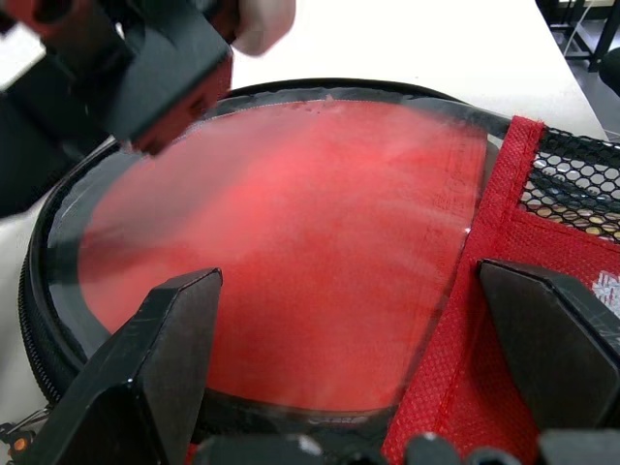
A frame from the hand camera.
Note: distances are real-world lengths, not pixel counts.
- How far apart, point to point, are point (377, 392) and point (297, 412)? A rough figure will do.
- Approx. 19 millimetres.
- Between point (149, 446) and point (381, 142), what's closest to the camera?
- Point (149, 446).
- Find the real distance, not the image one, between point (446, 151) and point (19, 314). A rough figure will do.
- Approx. 150 millimetres.
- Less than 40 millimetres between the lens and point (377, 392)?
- No.
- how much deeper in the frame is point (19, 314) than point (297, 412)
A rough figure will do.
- Approx. 27 millimetres.
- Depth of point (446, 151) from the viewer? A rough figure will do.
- Approx. 139 millimetres.
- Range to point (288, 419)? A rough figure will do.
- Approx. 85 millimetres.
